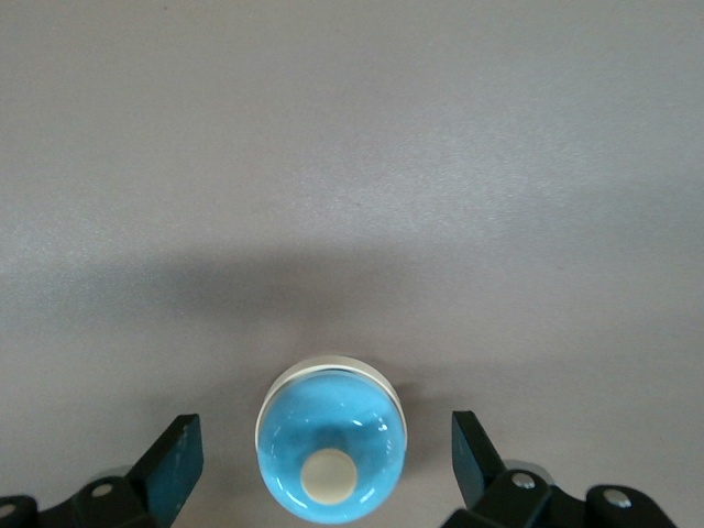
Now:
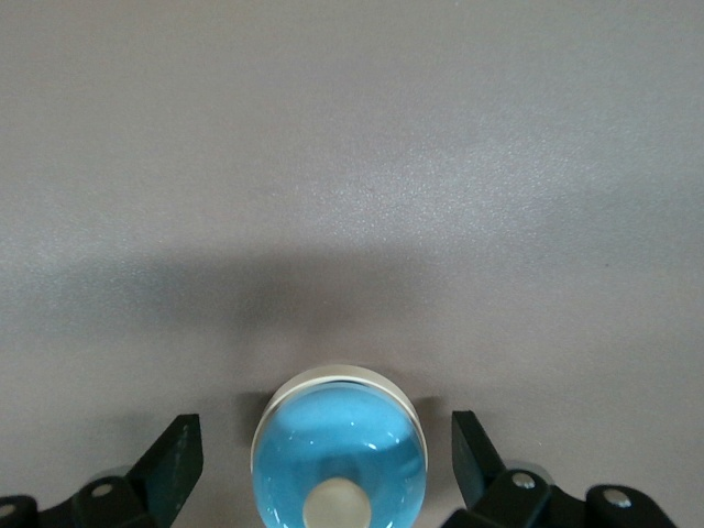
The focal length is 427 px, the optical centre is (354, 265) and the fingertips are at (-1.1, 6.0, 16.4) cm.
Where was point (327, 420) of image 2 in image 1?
[320, 402]
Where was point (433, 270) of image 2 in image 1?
[412, 273]
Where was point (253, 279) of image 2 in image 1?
[255, 283]
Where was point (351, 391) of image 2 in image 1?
[340, 377]
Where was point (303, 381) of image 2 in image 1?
[299, 369]
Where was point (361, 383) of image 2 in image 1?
[349, 370]
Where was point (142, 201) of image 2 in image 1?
[158, 215]
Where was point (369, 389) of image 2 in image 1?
[356, 376]
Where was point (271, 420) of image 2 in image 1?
[271, 405]
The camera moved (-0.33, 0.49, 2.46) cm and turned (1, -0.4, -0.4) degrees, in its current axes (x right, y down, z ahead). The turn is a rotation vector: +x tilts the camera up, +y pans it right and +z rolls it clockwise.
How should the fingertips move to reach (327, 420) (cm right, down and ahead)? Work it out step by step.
Same point in image 1: (320, 402)
Lens distortion: small, but there's too little parallax to triangulate reliably
Estimated depth: about 13.5 cm
Right of the camera = (x - centre x) * depth / focal length = (327 - 354) * 13.5 / 427 = -0.9 cm
Down from the camera = (y - centre y) * depth / focal length = (420 - 265) * 13.5 / 427 = 4.9 cm
Offset = (right, down, depth) - fingertips = (-0.9, 4.9, 13.5) - (-1.1, 6.0, 16.4) = (0.2, -1.1, -2.9) cm
Would the fingertips close on that exact spot? maybe
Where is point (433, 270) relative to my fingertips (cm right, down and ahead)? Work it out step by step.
Same point in image 1: (412, 273)
Lens distortion: small
Corrected for the turn = (412, 273) rotated by (-1, 0.4, 0.4) degrees = (415, 281)
Parallax in x = 415 - 433 = -18 px
Pixels from centre = 415 - 354 = 61 px
Depth = (focal length * move right - pixels from centre * move ahead) / parallax = (427 * (-0.33) - 61 * 2.46) / (-18) = (-140.91 - 150.06) / (-18) = -290.97 / (-18) = 16.2 cm
Right of the camera = (x - centre x) * depth / focal length = (433 - 354) * 16.2 / 427 = 3.0 cm
Down from the camera = (y - centre y) * depth / focal length = (270 - 265) * 16.2 / 427 = 0.2 cm
Offset = (right, down, depth) - fingertips = (3.0, 0.2, 16.2) - (-1.1, 6.0, 16.4) = (4.1, -5.8, -0.2) cm
Would the fingertips close on that exact spot? no
